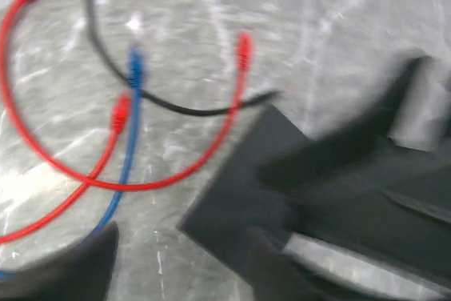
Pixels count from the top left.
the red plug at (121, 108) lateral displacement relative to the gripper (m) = left: 0.065
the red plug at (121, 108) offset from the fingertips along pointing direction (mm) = 168
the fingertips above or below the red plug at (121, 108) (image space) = below
